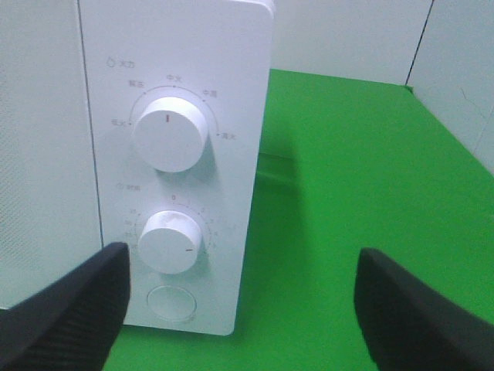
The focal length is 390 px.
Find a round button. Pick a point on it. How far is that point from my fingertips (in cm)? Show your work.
Where the fingertips would meet: pixel (247, 272), depth ≈ 12.0 cm
Round button: pixel (170, 131), depth ≈ 19.7 cm
Ahead = object depth - fingertip depth = 19.7 - 12.0 = 7.7 cm
Right of the fingertips ≈ -3.9 cm
Down from the fingertips ≈ -5.2 cm
Straight-line distance = √(ahead² + right² + down²) = √(7.7² + (-3.9)² + (-5.2)²) = 10.1 cm
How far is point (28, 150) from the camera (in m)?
0.22
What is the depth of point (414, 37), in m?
0.84
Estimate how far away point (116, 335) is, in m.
0.10
